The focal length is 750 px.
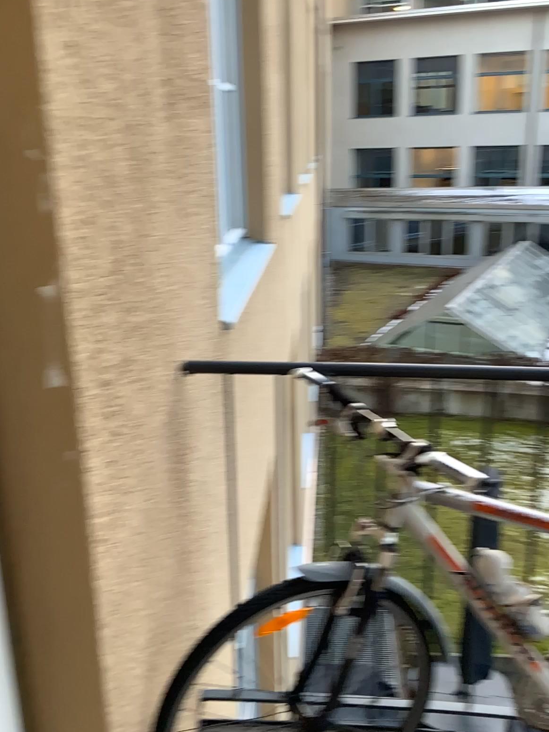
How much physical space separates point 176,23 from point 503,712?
189 centimetres

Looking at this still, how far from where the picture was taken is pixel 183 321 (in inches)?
73.7

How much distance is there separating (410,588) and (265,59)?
3262mm

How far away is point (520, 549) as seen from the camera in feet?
6.36

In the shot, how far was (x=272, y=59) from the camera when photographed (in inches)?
165

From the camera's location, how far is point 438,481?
1501mm

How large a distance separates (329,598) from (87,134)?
105cm

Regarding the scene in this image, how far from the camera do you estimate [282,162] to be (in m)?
4.44

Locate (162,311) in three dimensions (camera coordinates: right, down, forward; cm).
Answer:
(-25, -12, 164)

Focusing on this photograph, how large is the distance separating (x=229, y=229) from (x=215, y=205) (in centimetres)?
20

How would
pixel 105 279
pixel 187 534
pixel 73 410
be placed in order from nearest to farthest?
pixel 73 410 → pixel 105 279 → pixel 187 534

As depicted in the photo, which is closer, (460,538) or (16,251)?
(16,251)

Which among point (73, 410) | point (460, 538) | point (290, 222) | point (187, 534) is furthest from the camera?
point (290, 222)

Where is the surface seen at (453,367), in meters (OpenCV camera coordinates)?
(0.43, 0.00, 1.83)

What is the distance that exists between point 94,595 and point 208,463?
999 millimetres

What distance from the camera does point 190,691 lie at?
1.66 m

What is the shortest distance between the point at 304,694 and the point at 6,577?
857mm

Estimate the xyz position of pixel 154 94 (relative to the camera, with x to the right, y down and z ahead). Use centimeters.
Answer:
(-25, -56, 154)

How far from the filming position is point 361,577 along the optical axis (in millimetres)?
1617

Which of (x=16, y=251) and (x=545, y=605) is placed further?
(x=545, y=605)

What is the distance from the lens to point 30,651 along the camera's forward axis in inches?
50.0

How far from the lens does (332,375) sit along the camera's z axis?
1.84m

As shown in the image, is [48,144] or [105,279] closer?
[48,144]
